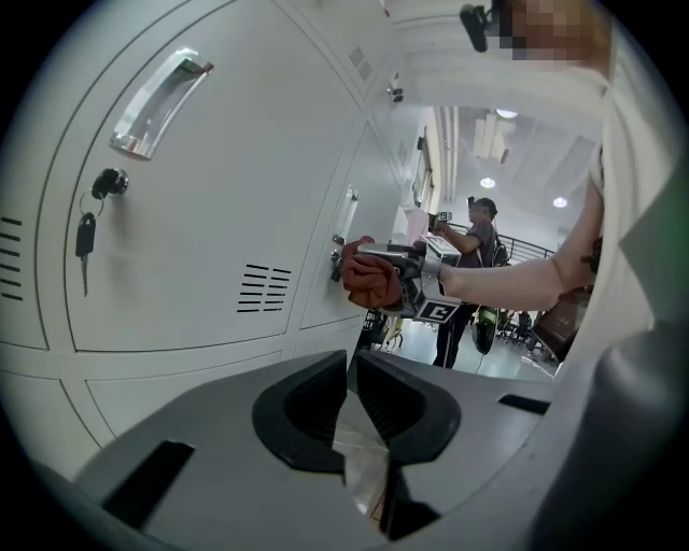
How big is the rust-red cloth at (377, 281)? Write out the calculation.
Actual size ≈ 8.9 cm
Edges: (342, 281), (398, 281)
Size in pixels = 398 - 342 = 56 px
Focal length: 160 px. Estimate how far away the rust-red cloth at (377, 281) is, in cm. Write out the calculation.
Distance from the camera = focal length × actual size / size in pixels = 160 × 8.9 / 56 = 25.4 cm
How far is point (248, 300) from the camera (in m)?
0.176
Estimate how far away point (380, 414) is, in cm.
7.5
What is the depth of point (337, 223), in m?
0.273
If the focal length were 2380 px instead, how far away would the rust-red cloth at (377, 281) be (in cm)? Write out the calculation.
Distance from the camera = focal length × actual size / size in pixels = 2380 × 8.9 / 56 = 378.2 cm
